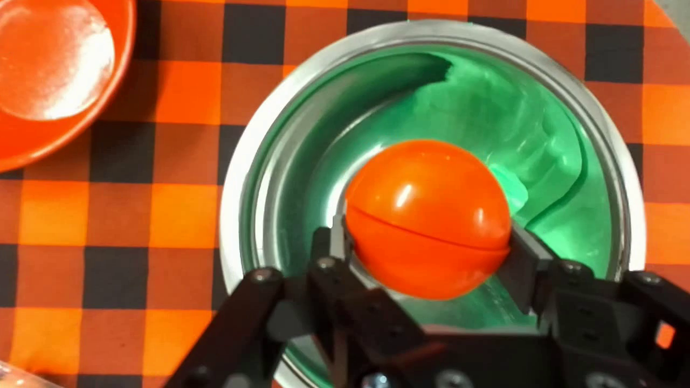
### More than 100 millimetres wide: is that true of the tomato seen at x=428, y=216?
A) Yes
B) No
B)

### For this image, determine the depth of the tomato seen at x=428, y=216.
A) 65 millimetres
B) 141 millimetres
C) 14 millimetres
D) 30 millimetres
B)

